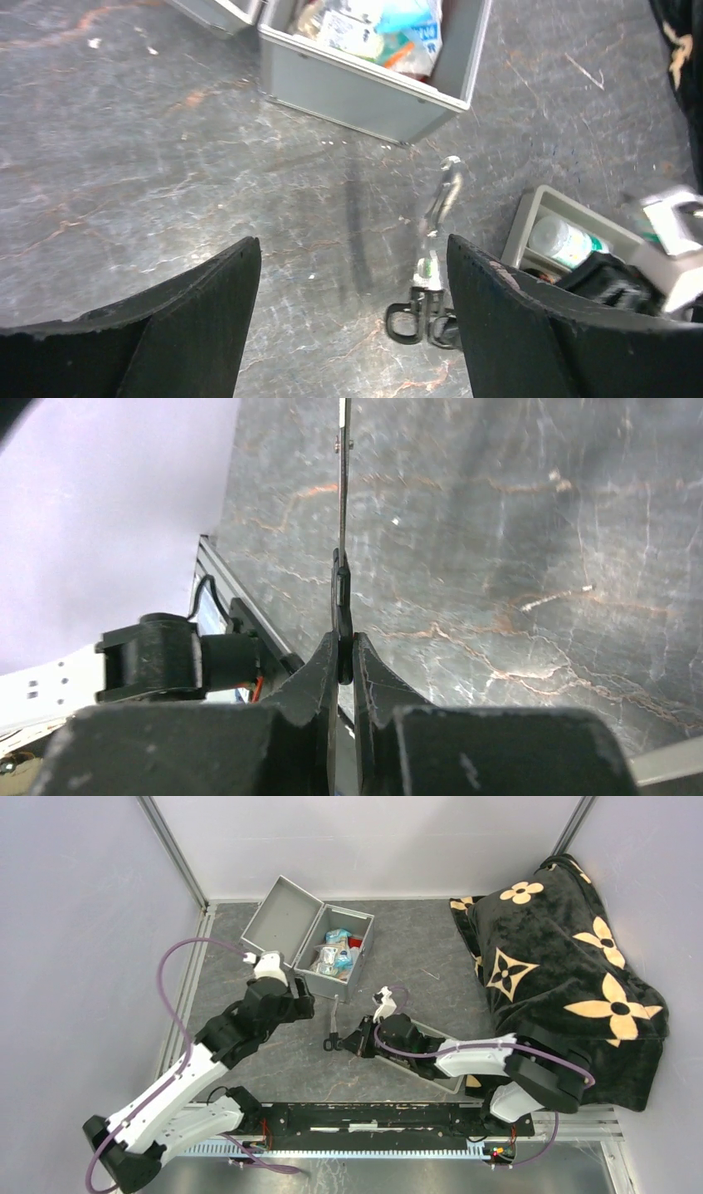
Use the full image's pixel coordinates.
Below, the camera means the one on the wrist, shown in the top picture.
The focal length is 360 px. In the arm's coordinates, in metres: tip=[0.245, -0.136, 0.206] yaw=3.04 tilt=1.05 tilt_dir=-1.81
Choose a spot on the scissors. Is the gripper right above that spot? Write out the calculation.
Scissors: pixel (431, 264)
Where the gripper would land: (305, 250)
Error right in the picture: about 0.084 m
Error up in the picture: about -0.012 m
Picture right, in the arm's axes = (cos(yaw), sin(yaw)) = (cos(3.04), sin(3.04)) = (-0.995, 0.101)
Picture up, in the arm's axes = (-sin(yaw), cos(yaw)) = (-0.101, -0.995)
Move = error right * picture right + error up * picture up = 0.084 * (-0.995, 0.101) + (-0.012) * (-0.101, -0.995) = (-0.082, 0.020) m
Target = tip + move = (0.245, -0.136) + (-0.082, 0.020) = (0.163, -0.116) m
Distance to move = sqrt((-0.082)^2 + 0.020^2) = 0.084 m
Lined up (within 0.02 m)? 0.084 >= 0.02, so no
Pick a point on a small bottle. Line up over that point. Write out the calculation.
Small bottle: pixel (564, 240)
Where the gripper would land: (305, 250)
Error right in the picture: about 0.255 m
Error up in the picture: about 0.008 m
Picture right, in the arm's axes = (cos(yaw), sin(yaw)) = (cos(3.04), sin(3.04)) = (-0.995, 0.101)
Picture up, in the arm's axes = (-sin(yaw), cos(yaw)) = (-0.101, -0.995)
Move = error right * picture right + error up * picture up = 0.255 * (-0.995, 0.101) + 0.008 * (-0.101, -0.995) = (-0.255, 0.018) m
Target = tip + move = (0.245, -0.136) + (-0.255, 0.018) = (-0.010, -0.118) m
Distance to move = sqrt((-0.255)^2 + 0.018^2) = 0.256 m
Lined up before moving (within 0.02 m)? 0.256 >= 0.02, so no
